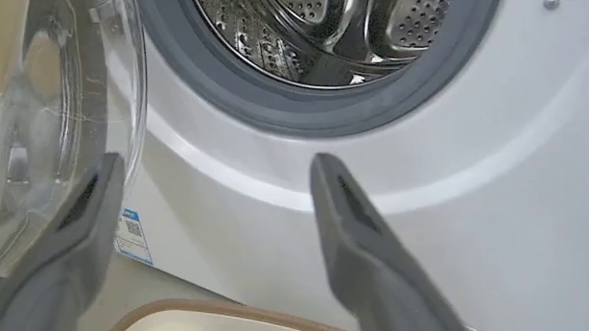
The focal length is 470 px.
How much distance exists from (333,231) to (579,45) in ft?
1.033

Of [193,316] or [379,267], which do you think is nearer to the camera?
[379,267]

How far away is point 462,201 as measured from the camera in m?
0.423

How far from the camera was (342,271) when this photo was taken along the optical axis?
0.095 m

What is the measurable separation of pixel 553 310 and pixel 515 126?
17.3 cm

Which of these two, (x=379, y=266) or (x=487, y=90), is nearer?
(x=379, y=266)

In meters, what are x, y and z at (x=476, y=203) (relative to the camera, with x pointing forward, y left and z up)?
(0.419, -0.147, -0.031)

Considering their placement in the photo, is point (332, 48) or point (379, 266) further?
point (332, 48)

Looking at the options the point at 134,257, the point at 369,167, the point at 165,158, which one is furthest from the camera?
the point at 134,257

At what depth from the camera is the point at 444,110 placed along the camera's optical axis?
0.404 metres

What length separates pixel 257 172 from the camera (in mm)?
524

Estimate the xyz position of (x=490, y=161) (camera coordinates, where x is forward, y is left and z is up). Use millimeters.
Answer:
(405, -153, 4)

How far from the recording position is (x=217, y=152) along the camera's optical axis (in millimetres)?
534

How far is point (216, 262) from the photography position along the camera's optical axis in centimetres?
62.6

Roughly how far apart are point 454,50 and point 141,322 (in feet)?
1.310

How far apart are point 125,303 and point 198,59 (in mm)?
405

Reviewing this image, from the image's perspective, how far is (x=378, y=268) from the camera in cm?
8.7

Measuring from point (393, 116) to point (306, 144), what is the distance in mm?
92

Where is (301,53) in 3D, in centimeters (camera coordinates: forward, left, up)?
(80.8, -1.2, 19.1)

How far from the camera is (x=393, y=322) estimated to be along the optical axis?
79 mm

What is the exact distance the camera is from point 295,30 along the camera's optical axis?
2.681ft

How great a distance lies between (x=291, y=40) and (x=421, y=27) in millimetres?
208

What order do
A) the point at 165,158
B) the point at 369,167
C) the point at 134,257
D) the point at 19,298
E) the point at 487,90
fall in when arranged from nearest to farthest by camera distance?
the point at 19,298 < the point at 487,90 < the point at 369,167 < the point at 165,158 < the point at 134,257
